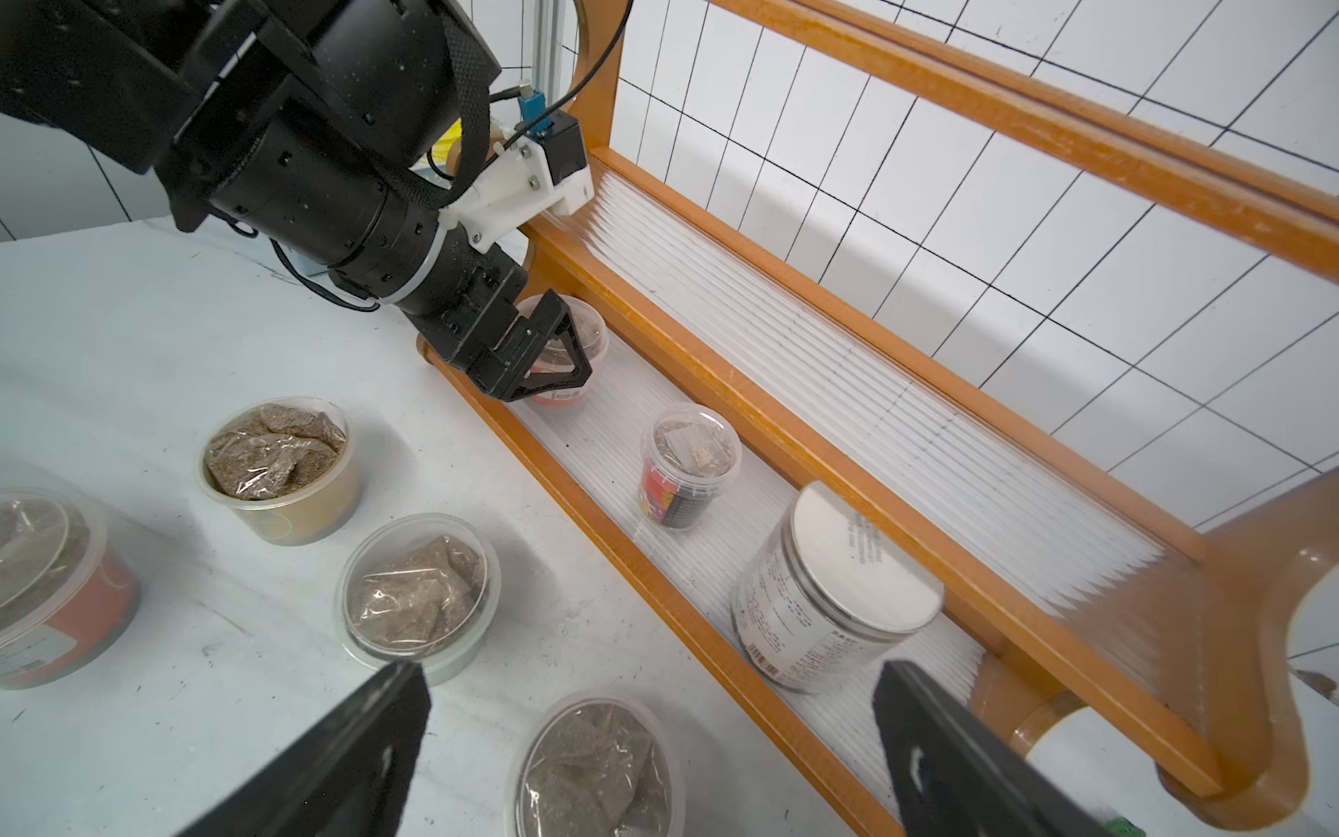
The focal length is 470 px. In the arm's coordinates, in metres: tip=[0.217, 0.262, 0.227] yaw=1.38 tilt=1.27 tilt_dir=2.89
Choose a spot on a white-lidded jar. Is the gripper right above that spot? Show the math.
White-lidded jar: at (834, 594)
Where the gripper would land: (577, 817)
Offset right in the image ≈ 0.109 m
Offset up in the image ≈ 0.076 m
Image right, in the arm's axes = (cos(yaw), sin(yaw)) = (cos(1.38), sin(1.38)) = (0.190, 0.982)
Image up, in the arm's axes = (-sin(yaw), cos(yaw)) = (-0.982, 0.190)
Move = offset right * image right + offset up * image up = 0.109 * (0.190, 0.982) + 0.076 * (-0.982, 0.190) = (-0.054, 0.121) m
Target = tip + move = (0.217, 0.262) + (-0.054, 0.121) = (0.163, 0.383) m
Length of the move = sqrt((-0.054)^2 + 0.121^2) = 0.133 m
Lined up (within 0.02 m)? 0.133 >= 0.02, so no
